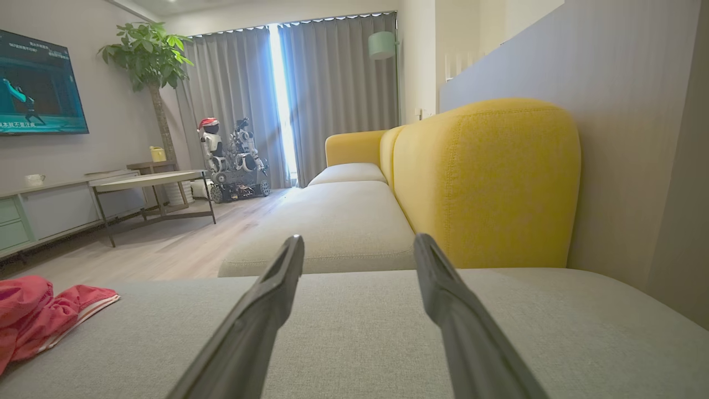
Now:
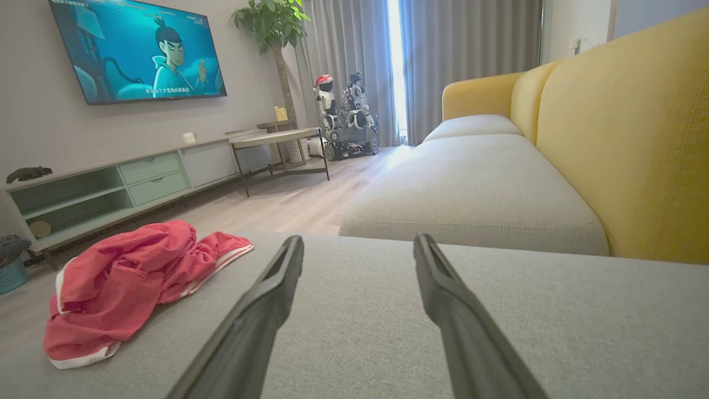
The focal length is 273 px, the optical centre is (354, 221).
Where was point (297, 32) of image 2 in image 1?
[177, 75]
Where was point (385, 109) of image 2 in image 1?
[274, 153]
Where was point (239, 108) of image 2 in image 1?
[104, 147]
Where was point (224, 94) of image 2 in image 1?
[85, 131]
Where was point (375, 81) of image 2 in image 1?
[263, 127]
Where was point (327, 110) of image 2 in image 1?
[212, 151]
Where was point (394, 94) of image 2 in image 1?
[283, 140]
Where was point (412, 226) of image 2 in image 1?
hidden
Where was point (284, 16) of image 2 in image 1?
[163, 58]
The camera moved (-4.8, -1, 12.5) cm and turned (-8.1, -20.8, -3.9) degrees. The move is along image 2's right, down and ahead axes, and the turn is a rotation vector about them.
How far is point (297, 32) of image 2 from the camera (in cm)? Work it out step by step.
Match in image 1: (177, 75)
Lens distortion: small
Without the rotation = (177, 75) rotated by (8.1, 20.8, 3.9) degrees = (297, 39)
Disparity in y = 39 - 32 = 7 px, too small to triangulate
Depth ≈ 305.3 cm
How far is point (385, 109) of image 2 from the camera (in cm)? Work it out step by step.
Match in image 1: (274, 153)
Lens distortion: small
Without the rotation = (274, 153) rotated by (8.1, 20.8, 3.9) degrees = (380, 111)
Disparity in x = 380 - 385 = -5 px, too small to triangulate
Depth ≈ 367.7 cm
